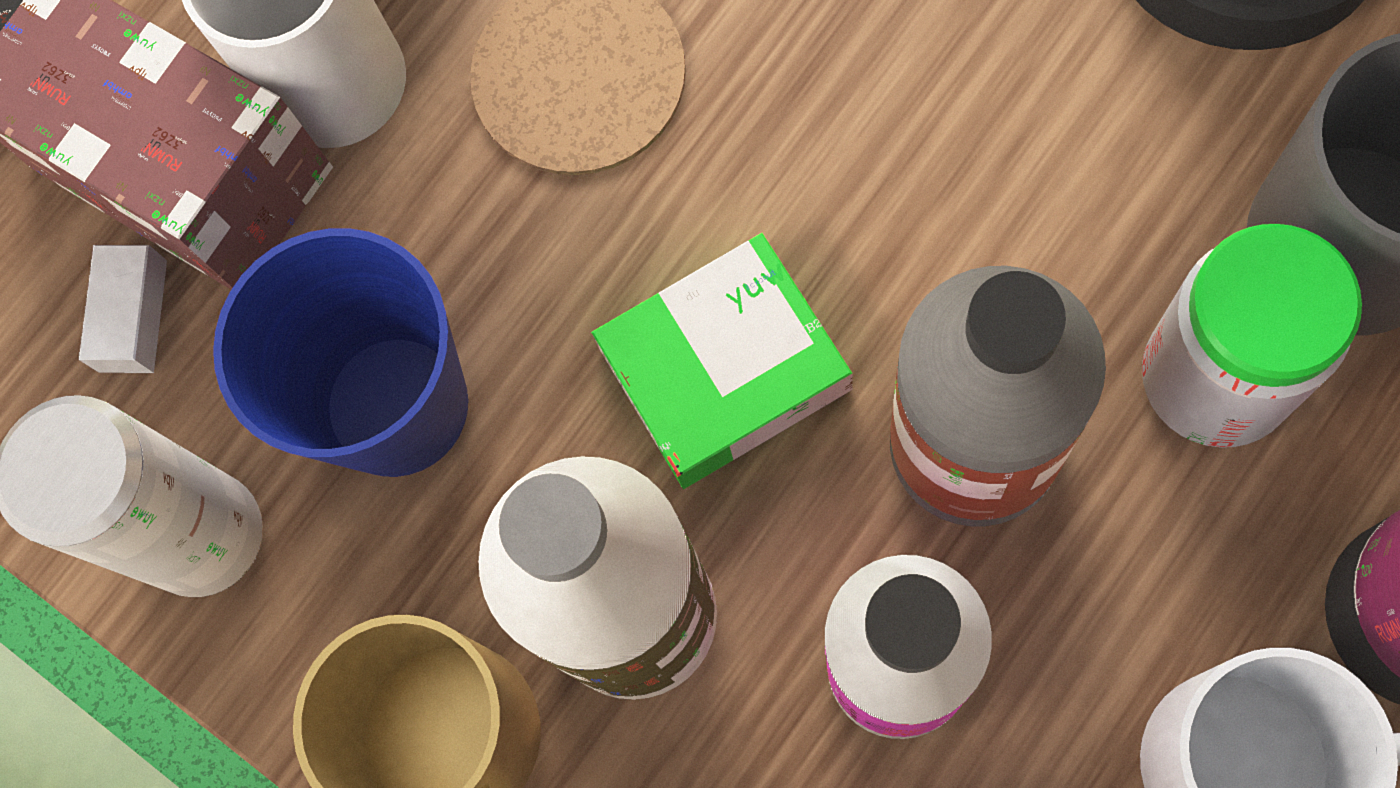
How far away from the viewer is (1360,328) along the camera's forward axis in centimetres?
68.3

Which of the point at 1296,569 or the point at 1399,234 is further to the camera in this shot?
the point at 1296,569

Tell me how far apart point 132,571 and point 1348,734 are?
1.475 ft

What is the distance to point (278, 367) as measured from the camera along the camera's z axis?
0.672 meters

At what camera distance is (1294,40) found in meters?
0.719

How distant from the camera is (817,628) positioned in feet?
2.232

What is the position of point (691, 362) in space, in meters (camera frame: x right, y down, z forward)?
(-0.003, -0.013, 0.685)

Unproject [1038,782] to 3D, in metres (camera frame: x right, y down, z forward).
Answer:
(0.131, 0.150, 0.658)

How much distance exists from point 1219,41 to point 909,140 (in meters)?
0.137

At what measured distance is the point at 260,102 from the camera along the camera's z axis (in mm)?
677

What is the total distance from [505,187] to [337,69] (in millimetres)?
89

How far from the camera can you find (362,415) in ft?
2.344

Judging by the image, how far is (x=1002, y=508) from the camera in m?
0.651

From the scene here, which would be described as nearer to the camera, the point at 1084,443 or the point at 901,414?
the point at 901,414

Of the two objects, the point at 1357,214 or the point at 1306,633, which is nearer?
the point at 1357,214

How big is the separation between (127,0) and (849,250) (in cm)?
35.2

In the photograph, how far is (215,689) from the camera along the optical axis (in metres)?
0.694
